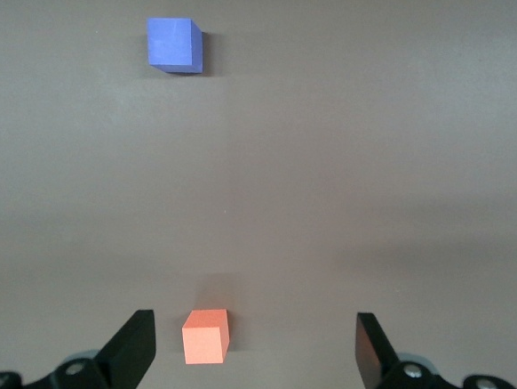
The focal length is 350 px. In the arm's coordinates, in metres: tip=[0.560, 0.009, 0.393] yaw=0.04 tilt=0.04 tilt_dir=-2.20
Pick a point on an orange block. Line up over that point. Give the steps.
Orange block: pixel (205, 336)
Going straight down, the gripper lands at: (278, 193)
Gap right in the image: about -0.118 m
Gap up in the image: about -0.217 m
Image right, in the arm's axes = (cos(yaw), sin(yaw)) = (cos(0.04), sin(0.04)) = (0.999, 0.040)
Image up, in the arm's axes = (-sin(yaw), cos(yaw)) = (-0.040, 0.999)
Move = gap right * image right + gap up * image up = -0.118 * (0.999, 0.040) + (-0.217) * (-0.040, 0.999) = (-0.109, -0.222) m
Goal = tip + move = (0.560, 0.009) + (-0.109, -0.222) = (0.451, -0.213) m
Length of the move = sqrt((-0.109)^2 + (-0.222)^2) = 0.247 m
Already lined up (within 0.02 m)? 0.247 >= 0.02, so no
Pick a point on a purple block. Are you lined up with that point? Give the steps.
Purple block: pixel (174, 44)
Going straight down, the gripper lands at: (278, 193)
Gap right in the image: about -0.134 m
Gap up in the image: about 0.215 m
Image right, in the arm's axes = (cos(yaw), sin(yaw)) = (cos(0.04), sin(0.04)) = (0.999, 0.040)
Image up, in the arm's axes = (-sin(yaw), cos(yaw)) = (-0.040, 0.999)
Move = gap right * image right + gap up * image up = -0.134 * (0.999, 0.040) + 0.215 * (-0.040, 0.999) = (-0.142, 0.209) m
Goal = tip + move = (0.560, 0.009) + (-0.142, 0.209) = (0.418, 0.218) m
Length of the move = sqrt((-0.142)^2 + 0.209^2) = 0.253 m
Lined up (within 0.02 m)? 0.253 >= 0.02, so no
